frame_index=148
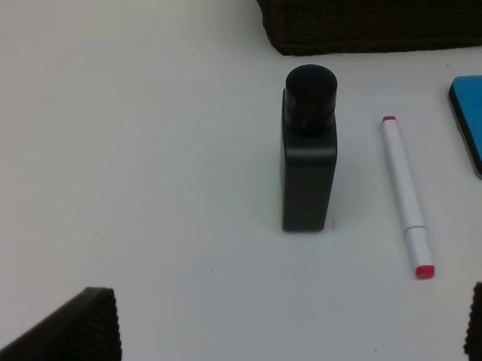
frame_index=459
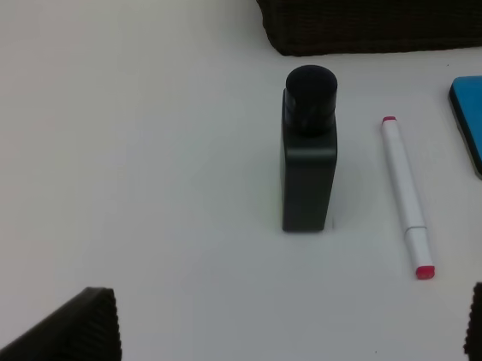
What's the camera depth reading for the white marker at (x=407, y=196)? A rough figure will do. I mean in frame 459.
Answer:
That's 42cm.
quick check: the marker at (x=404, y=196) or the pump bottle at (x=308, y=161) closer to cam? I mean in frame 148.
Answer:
The pump bottle sits closer.
